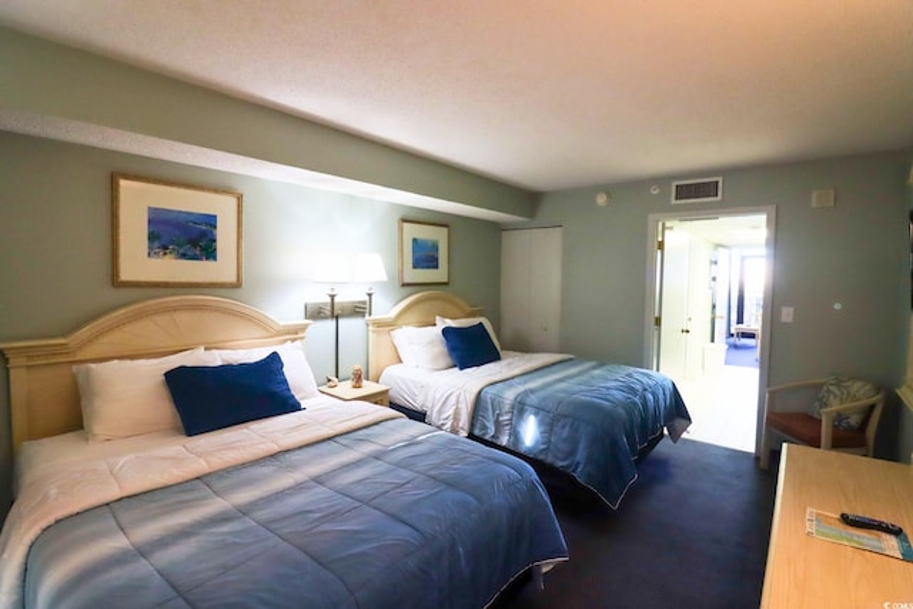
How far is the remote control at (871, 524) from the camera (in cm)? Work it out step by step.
Edge pixels: (839, 518), (903, 530)
Real size parallel to the image plane ≈ 17.1 cm
Size in the image = √((903 − 839)² + (530 − 518)²) = 65 px
Focal length ≈ 440 px
Depth = focal length × real size / size in the image = 440 × 17.1 / 65 = 115.8 cm
